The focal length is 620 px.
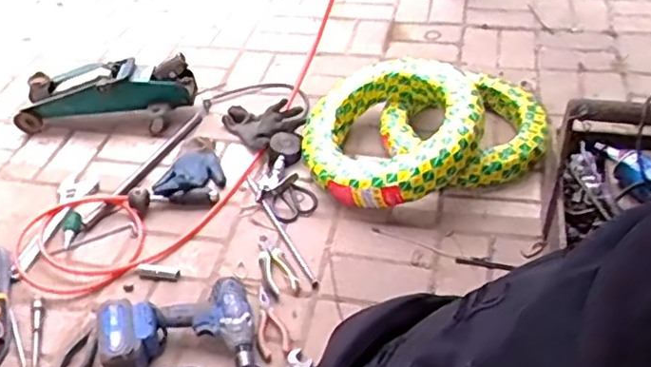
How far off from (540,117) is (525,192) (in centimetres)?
21.0

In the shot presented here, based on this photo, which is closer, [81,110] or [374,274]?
[374,274]

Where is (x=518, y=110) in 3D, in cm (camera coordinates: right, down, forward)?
(43.7, -16.5, 140.6)

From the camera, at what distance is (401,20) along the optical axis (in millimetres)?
1940

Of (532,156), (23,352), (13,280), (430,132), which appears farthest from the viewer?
(430,132)

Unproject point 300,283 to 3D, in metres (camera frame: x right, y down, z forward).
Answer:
(-0.045, 0.181, 1.123)

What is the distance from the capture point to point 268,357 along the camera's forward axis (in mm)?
1010

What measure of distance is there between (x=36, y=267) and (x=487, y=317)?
3.671 feet

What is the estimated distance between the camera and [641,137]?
121.8 centimetres

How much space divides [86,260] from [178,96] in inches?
18.42

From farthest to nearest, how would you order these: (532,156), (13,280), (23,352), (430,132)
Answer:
(430,132) → (532,156) → (13,280) → (23,352)

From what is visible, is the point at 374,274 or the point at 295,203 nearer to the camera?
the point at 374,274

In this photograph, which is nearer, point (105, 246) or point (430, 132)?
point (105, 246)

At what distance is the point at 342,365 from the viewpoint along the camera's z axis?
303mm

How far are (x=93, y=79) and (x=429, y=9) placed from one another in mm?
1045

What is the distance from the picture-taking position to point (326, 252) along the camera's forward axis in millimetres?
1166

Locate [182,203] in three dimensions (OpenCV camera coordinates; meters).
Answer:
(-0.297, 0.043, 1.295)

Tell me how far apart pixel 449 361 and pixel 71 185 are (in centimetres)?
126.8

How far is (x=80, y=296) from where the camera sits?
1139mm

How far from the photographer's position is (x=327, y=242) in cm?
118.1

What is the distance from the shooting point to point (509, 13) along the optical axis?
2022 mm

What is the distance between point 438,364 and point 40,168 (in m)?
1.376

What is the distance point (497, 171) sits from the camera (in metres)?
1.267
